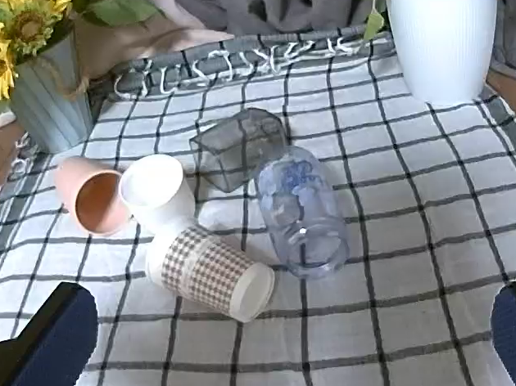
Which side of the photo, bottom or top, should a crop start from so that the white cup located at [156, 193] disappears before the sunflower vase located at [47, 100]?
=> bottom
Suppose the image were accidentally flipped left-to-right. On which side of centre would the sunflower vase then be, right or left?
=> right
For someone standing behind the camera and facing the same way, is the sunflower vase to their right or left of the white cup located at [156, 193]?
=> left
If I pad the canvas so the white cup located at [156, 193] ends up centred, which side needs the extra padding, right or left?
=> left
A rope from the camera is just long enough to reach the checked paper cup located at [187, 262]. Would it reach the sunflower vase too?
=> no
